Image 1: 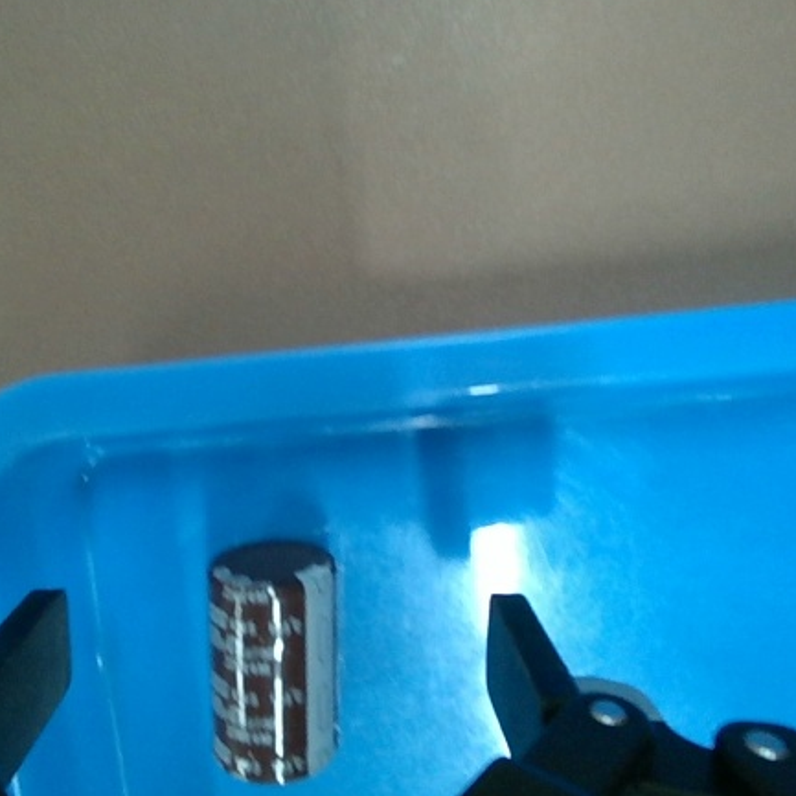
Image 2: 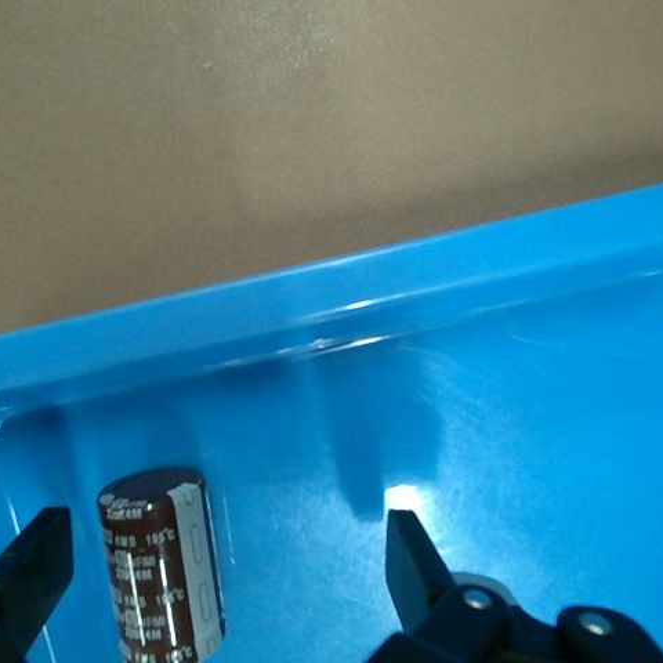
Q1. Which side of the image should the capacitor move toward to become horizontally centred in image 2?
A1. right

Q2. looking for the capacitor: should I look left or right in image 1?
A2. left

